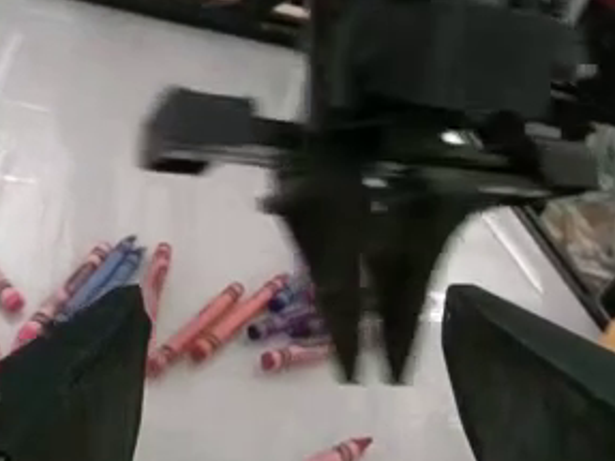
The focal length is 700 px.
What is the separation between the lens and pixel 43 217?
1.300ft

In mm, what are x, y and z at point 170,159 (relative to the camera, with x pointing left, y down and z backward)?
(54, -28, -268)

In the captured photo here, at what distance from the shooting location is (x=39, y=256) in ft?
1.201

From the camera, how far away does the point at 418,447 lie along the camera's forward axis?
0.348 metres

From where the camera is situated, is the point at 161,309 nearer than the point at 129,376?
No

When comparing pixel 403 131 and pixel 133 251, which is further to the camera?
pixel 133 251

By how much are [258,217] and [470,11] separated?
272 millimetres

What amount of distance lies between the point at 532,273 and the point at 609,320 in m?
0.064

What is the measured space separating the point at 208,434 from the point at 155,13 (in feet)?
1.918

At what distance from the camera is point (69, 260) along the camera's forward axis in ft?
1.217

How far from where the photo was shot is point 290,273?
414 millimetres

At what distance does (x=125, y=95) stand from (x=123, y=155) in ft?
0.353

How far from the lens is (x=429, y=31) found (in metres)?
0.230

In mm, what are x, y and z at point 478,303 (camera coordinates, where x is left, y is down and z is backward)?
(-23, 10, -99)

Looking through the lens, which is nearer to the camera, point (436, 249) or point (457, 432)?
point (436, 249)

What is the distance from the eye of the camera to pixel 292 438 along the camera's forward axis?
0.324 meters

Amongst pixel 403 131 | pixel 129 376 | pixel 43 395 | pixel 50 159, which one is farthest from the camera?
pixel 50 159

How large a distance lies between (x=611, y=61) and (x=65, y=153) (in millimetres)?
770

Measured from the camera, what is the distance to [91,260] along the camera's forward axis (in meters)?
0.364

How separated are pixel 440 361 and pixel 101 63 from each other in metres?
0.405

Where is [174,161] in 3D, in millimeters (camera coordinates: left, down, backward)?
(53, -27, -272)

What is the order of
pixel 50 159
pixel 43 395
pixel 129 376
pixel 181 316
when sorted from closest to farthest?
1. pixel 43 395
2. pixel 129 376
3. pixel 181 316
4. pixel 50 159

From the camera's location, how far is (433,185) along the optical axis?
280 mm
